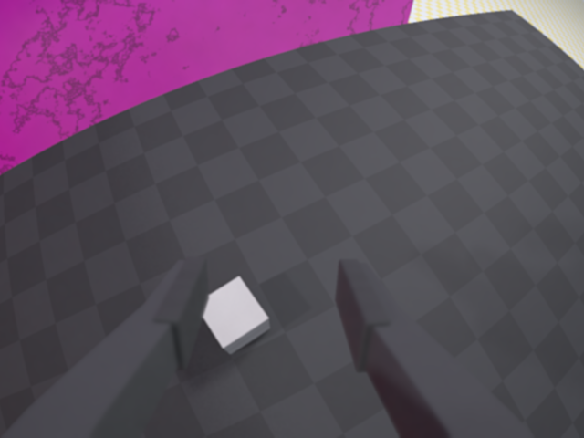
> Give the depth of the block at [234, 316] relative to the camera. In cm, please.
about 20.6 cm
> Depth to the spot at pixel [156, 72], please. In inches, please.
about 23.0 in
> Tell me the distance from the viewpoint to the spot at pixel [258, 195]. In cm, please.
about 28.6 cm
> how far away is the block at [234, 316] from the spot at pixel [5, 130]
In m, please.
about 0.594 m
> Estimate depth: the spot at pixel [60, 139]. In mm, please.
about 572 mm
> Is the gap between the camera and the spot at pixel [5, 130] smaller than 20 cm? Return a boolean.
false
